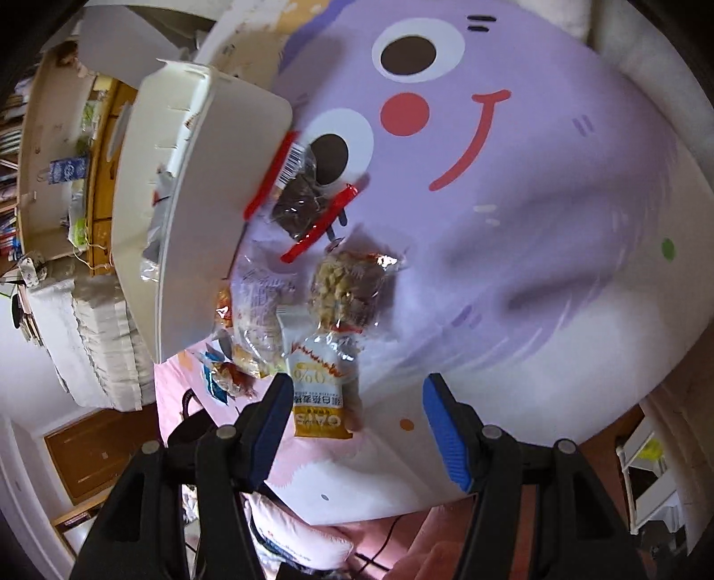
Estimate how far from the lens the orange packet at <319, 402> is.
21.1 centimetres
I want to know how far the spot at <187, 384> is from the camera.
77.9 centimetres
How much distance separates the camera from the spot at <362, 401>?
22.0 centimetres
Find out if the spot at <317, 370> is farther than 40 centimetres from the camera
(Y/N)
N
